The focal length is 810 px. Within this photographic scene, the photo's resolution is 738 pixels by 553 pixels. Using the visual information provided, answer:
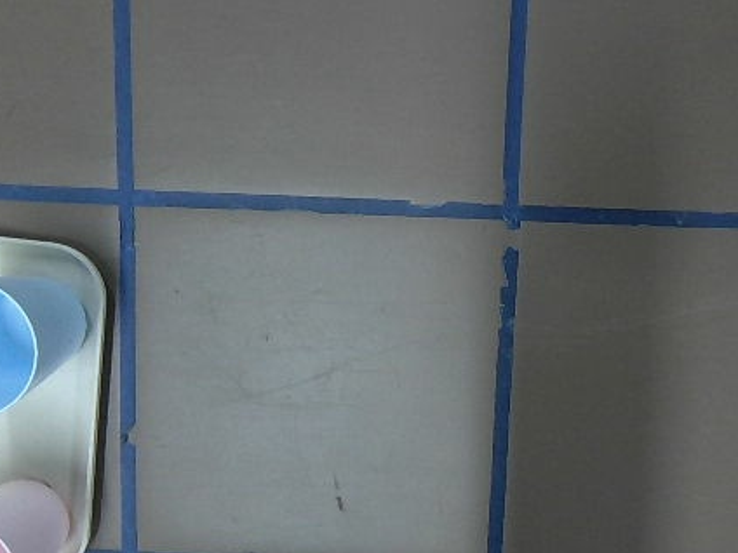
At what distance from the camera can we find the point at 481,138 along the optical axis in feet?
1.60

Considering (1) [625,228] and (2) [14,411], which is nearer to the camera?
(1) [625,228]

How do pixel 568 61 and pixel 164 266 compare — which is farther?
pixel 164 266

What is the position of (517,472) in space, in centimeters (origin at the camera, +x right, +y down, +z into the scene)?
(9.6, 12.6, 51.4)

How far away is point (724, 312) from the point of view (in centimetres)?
48.8

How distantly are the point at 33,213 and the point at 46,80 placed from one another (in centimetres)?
8.1

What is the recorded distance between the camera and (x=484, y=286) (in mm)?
500

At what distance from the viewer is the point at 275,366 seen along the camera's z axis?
1.705 feet

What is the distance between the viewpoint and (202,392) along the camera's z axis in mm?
527

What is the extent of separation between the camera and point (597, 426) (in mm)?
505

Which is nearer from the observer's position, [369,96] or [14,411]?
[369,96]

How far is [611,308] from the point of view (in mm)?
494

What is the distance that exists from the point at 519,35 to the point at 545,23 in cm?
1.7

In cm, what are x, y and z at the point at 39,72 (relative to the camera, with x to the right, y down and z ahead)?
(-19.9, -12.4, 50.8)

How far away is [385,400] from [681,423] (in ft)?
0.62

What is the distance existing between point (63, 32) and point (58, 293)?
0.516 ft

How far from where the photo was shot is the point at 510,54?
0.48 metres

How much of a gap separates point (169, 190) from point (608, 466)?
32.7 centimetres

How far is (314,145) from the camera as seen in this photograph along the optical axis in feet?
1.63

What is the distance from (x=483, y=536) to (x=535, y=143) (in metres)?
0.26

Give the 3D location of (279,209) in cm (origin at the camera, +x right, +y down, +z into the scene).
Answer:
(-5.5, -4.1, 50.6)
